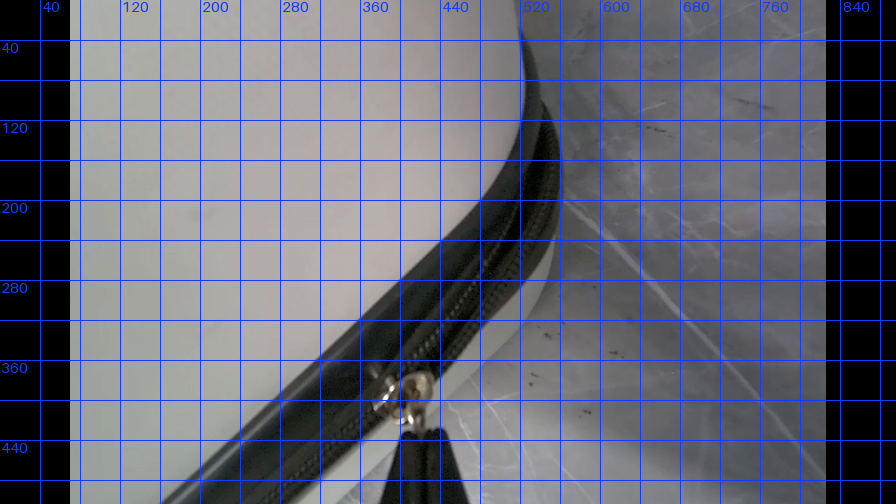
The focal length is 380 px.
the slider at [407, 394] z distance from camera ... 3 in
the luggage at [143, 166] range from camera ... 2 in
